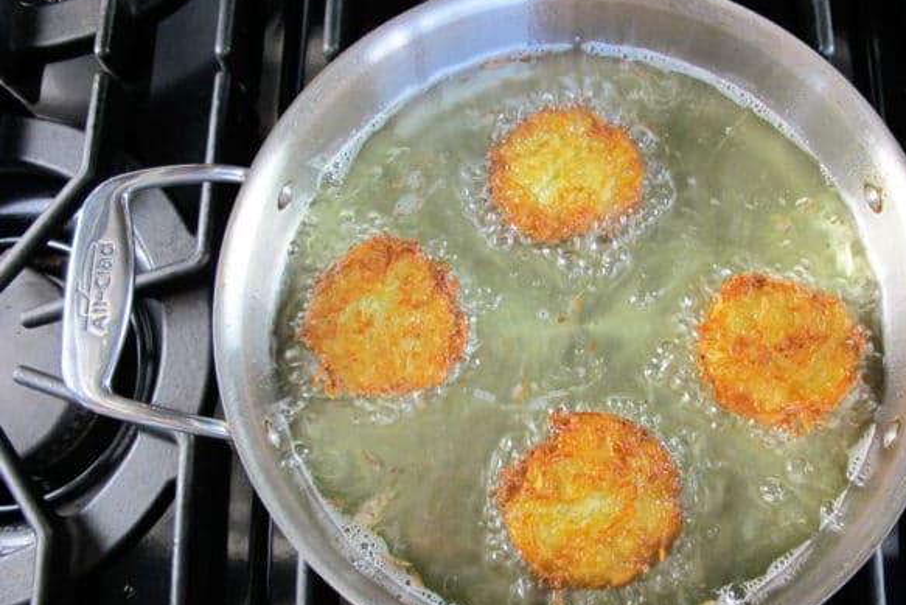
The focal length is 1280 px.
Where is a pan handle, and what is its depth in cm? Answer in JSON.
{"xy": [114, 296], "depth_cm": 51.0}
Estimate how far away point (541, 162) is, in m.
0.601
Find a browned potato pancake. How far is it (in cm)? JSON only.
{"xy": [591, 501], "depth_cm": 55.9}
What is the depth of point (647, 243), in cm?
61.1
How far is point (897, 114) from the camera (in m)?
0.611
